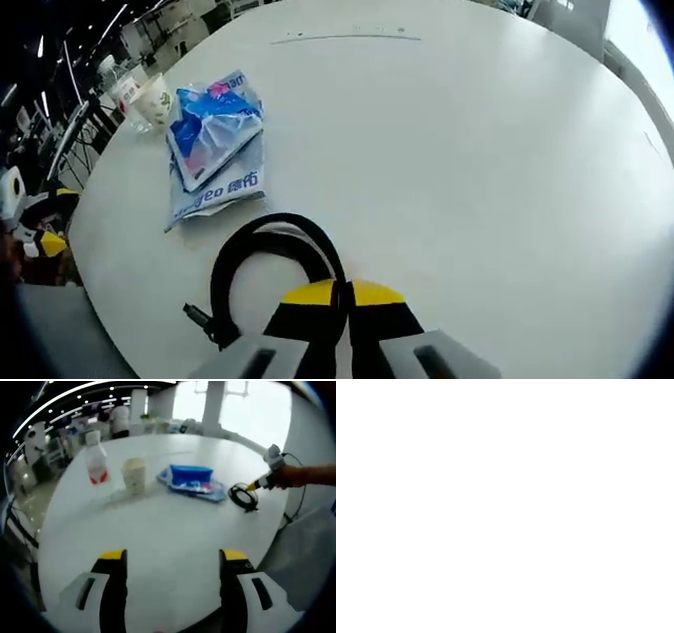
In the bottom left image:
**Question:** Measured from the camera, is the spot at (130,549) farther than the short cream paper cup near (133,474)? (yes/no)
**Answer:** No.

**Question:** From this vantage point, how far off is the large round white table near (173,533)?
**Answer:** 21.1 cm.

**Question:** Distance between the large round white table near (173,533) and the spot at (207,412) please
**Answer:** 336.2 cm.

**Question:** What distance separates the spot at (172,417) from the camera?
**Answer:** 348.6 cm.

